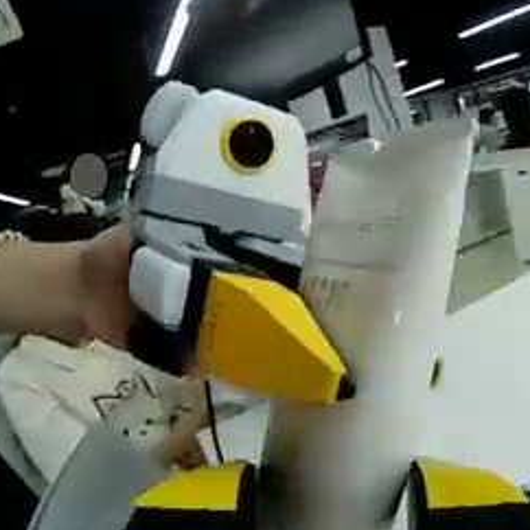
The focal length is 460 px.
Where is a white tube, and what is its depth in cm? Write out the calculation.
Position in the image: (379, 257)
Edge pixels: (296, 405), (420, 432)
Size in pixels = √((420 - 296)² + (432 - 405)²) = 127 px
Actual size ≈ 3.0 cm
Distance from the camera = focal length × actual size / size in pixels = 460 × 3.0 / 127 = 10.9 cm
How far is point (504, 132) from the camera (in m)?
4.605
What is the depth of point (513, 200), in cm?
311.7
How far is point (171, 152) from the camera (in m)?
0.189
